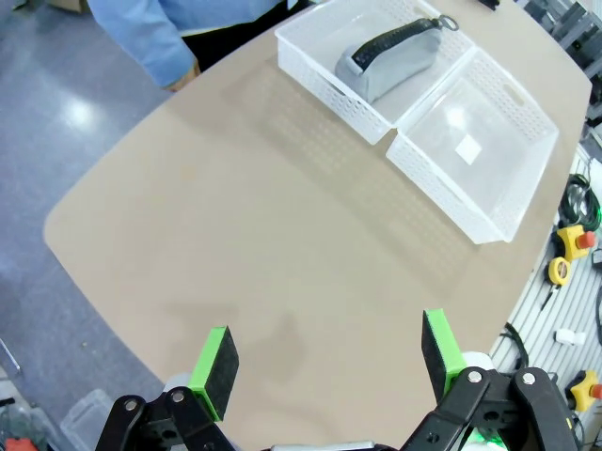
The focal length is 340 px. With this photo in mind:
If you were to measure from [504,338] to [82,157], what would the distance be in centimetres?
166.1

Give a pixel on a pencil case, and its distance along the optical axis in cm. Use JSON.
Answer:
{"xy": [395, 45], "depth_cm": 42.9}

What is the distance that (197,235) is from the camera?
410mm

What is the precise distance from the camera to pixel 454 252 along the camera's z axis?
0.463 metres

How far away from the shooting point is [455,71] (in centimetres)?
47.0

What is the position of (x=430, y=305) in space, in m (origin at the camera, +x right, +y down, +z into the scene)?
(0.174, 0.102, 0.438)

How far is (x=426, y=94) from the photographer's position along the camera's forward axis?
0.434 meters

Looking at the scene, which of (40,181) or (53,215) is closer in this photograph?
(53,215)

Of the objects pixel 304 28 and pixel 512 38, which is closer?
pixel 304 28

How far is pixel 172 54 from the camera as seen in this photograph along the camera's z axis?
459 mm

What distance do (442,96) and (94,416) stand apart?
1532 millimetres

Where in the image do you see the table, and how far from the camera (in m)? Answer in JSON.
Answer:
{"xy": [236, 236], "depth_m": 0.418}

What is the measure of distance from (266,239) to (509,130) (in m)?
0.490

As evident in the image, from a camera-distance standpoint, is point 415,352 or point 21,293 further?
point 21,293

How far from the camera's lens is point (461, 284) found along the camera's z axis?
1.489ft

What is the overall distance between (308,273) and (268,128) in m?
0.207

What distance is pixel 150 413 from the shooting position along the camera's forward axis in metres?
0.099

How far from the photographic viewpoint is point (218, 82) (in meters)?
0.464

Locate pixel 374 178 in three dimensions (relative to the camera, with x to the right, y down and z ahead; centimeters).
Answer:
(10.0, -7.4, 46.8)
